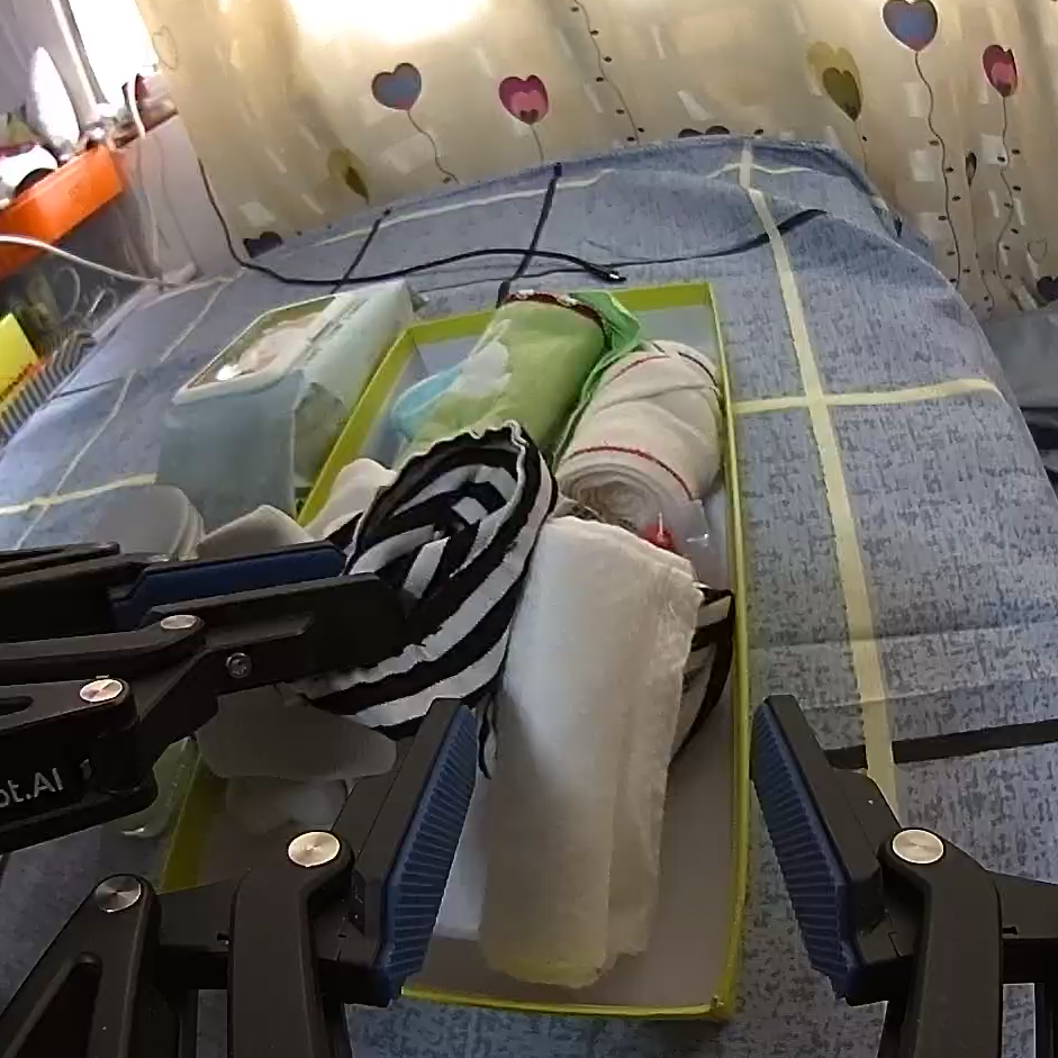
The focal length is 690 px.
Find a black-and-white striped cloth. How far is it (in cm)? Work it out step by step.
Position in the image: (451, 534)
Edge pixels: (374, 729), (469, 434)
Size in the image = √((469 - 374)² + (729 - 434)²) = 310 px
True size ≈ 7.0 cm
Distance = focal length × true size / size in the image = 690 × 7.0 / 310 = 15.6 cm
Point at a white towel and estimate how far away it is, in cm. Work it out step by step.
Position in the image: (600, 635)
Edge pixels: (497, 741), (666, 765)
Size in the image = √((666 - 497)² + (765 - 741)²) = 171 px
True size ≈ 3.7 cm
Distance = focal length × true size / size in the image = 690 × 3.7 / 171 = 14.9 cm
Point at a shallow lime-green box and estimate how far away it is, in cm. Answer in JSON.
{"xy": [681, 976], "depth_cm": 13.9}
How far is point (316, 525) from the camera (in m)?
0.197
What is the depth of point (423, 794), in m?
0.088
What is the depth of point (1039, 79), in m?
0.435
